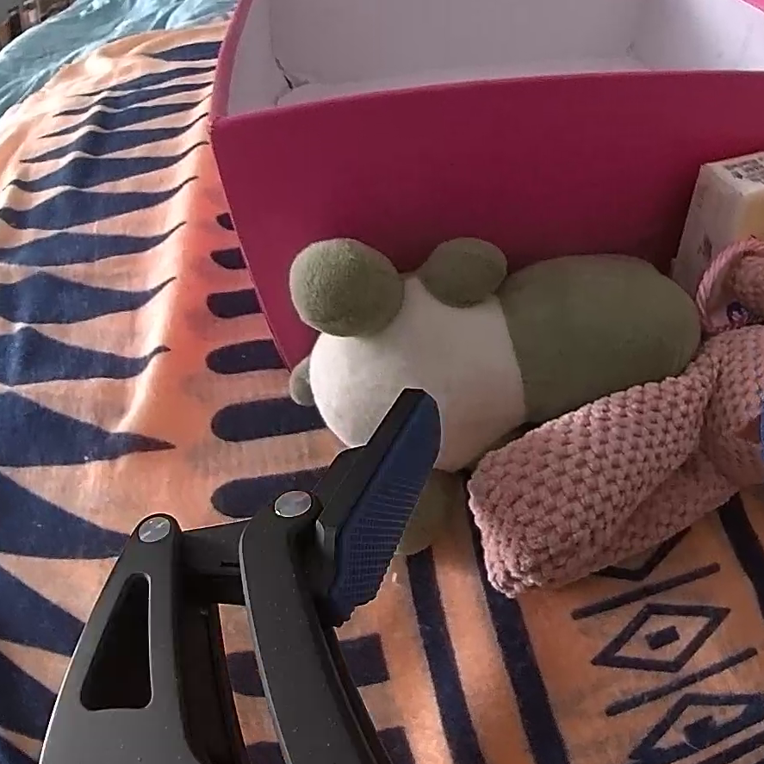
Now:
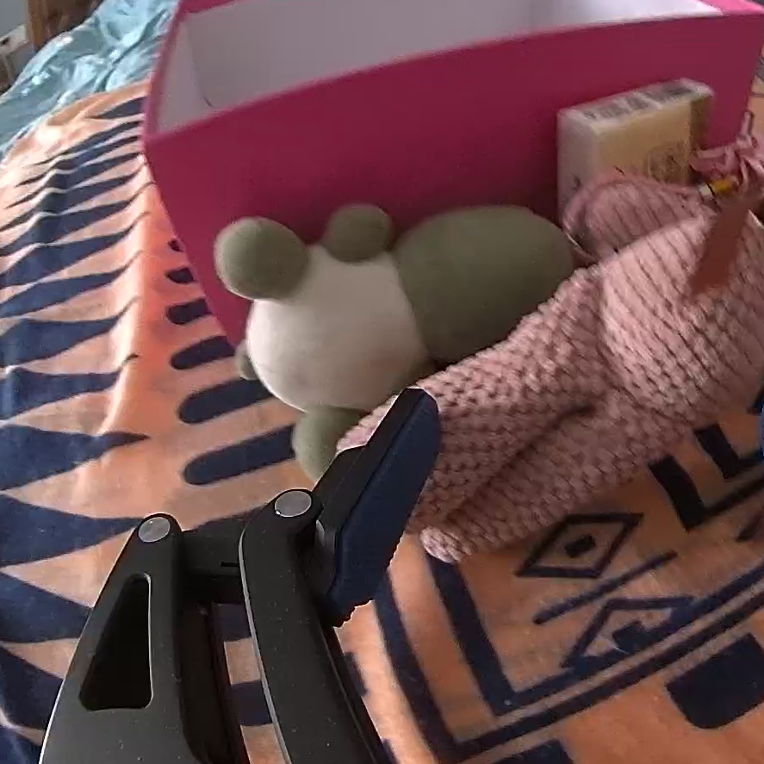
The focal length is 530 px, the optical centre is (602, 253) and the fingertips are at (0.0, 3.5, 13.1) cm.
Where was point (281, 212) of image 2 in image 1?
[372, 230]
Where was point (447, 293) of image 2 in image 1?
[566, 360]
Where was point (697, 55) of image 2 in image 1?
out of view
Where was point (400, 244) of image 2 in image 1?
[510, 289]
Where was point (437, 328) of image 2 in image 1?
[548, 396]
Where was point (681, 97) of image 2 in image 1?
out of view
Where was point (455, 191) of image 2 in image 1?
[572, 233]
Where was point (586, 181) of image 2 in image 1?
[719, 245]
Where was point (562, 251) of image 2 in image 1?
[691, 324]
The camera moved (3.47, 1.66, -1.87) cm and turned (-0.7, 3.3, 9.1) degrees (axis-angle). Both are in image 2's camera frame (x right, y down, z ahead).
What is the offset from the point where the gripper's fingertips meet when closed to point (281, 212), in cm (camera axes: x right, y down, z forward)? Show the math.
In image 1: (372, 230)
Lens distortion: too large to triangulate
Depth ≈ 15.5 cm
Right of the camera ≈ -10.8 cm
Down from the camera ≈ -1.4 cm
Offset = (right, down, depth) - fingertips = (-10.8, -1.4, 15.5) - (0.0, 3.5, 13.1) = (-10.8, -4.9, 2.4) cm
Would closing now pinch that exact spot? no
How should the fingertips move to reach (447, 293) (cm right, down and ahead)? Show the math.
In image 1: (566, 360)
Lens distortion: small
With the camera's turn undone = (566, 360) rotated by (0.7, -3.3, -9.1) degrees = (552, 361)
Parallax in x = 552 - 447 = 105 px
Pixels from centre = 552 - 602 = -50 px
Depth = (focal length × move right - pixels from centre × move ahead) / parallax = (530 × 3.47 - (-50) × (-1.87)) / 105 = (1839.1 - 93.5) / 105 = 1745.6 / 105 = 16.6 cm
Right of the camera = (x - centre x) × depth / focal length = (447 - 602) × 16.6 / 530 = -4.9 cm
Down from the camera = (y - centre y) × depth / focal length = (293 - 253) × 16.6 / 530 = 1.3 cm
Offset = (right, down, depth) - fingertips = (-4.9, 1.3, 16.6) - (0.0, 3.5, 13.1) = (-4.9, -2.2, 3.5) cm
Would closing now pinch that exact spot? no
